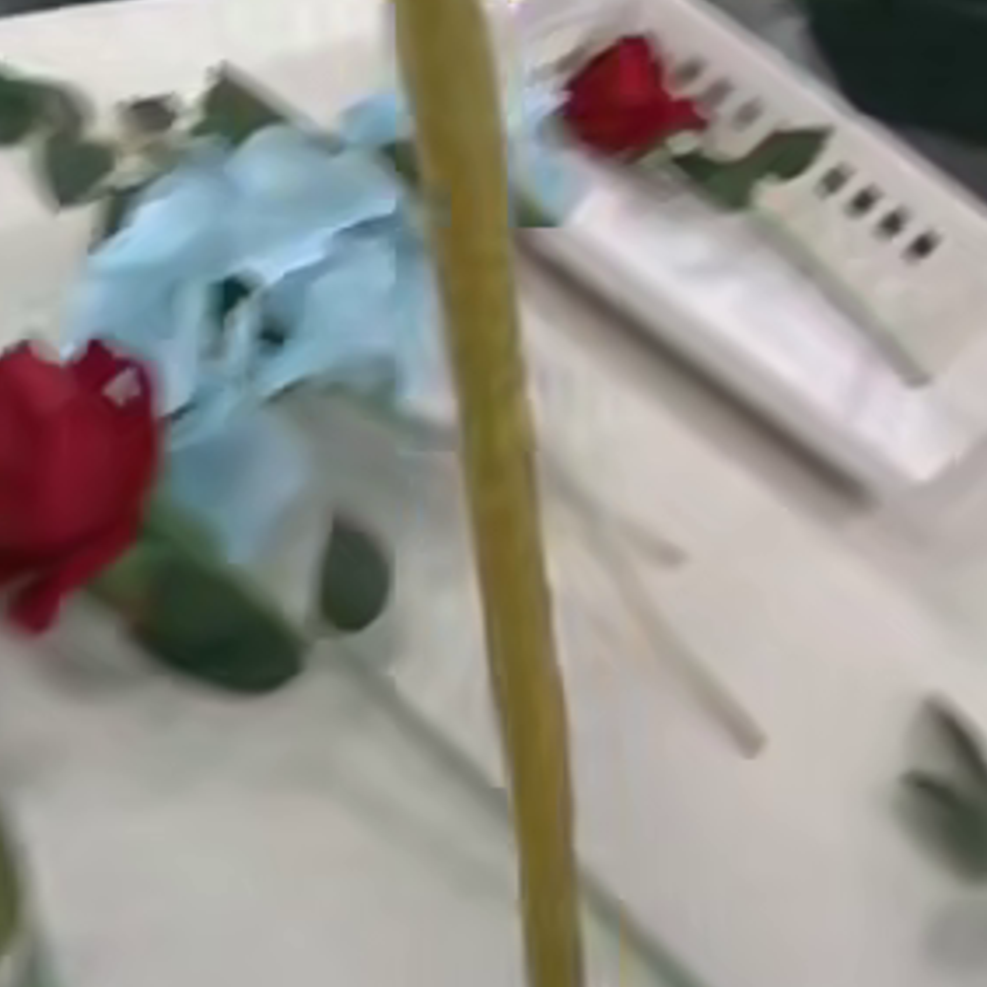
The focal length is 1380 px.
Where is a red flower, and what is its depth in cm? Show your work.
Pixel: (36, 477)
Endpoints: (40, 355), (40, 628)
Apparent span = 628 - 355 = 273 px
True span ~ 7.9 cm
Depth = focal length * true span / apparent span = 1380 * 7.9 / 273 = 39.9 cm
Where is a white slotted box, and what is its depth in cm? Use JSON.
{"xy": [950, 337], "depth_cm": 94.2}
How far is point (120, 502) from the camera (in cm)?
39.0
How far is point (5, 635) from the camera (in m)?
0.41
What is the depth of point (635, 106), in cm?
88.3
